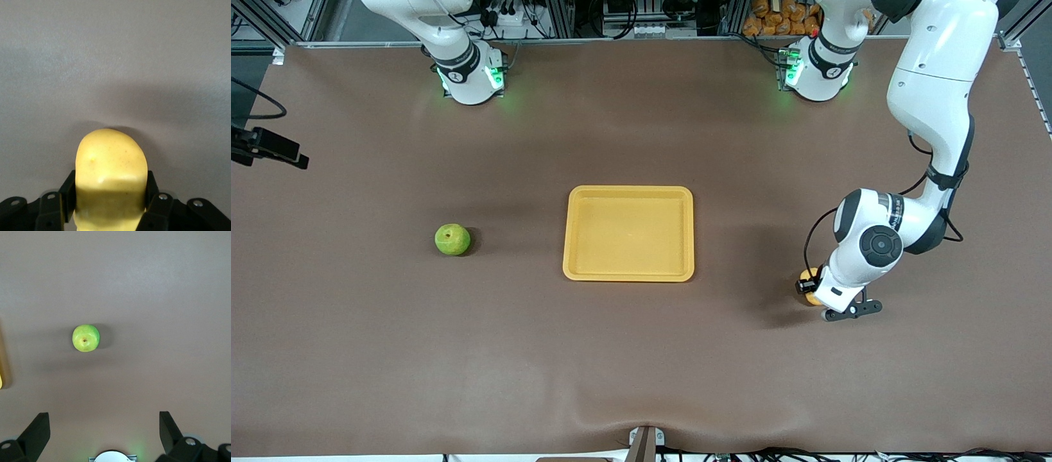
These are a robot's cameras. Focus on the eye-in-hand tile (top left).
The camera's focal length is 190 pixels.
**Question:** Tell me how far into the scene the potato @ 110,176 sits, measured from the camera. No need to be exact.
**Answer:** ~0.13 m.

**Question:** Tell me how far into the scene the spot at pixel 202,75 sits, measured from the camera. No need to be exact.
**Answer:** ~0.14 m.

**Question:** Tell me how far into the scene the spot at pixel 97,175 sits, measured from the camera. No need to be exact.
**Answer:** ~0.13 m.

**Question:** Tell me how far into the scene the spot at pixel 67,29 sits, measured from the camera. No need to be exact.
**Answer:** ~0.14 m.

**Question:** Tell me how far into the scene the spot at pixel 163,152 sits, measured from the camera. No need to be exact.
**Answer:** ~0.15 m.

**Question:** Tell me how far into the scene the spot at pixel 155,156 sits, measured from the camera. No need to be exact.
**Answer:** ~0.15 m.

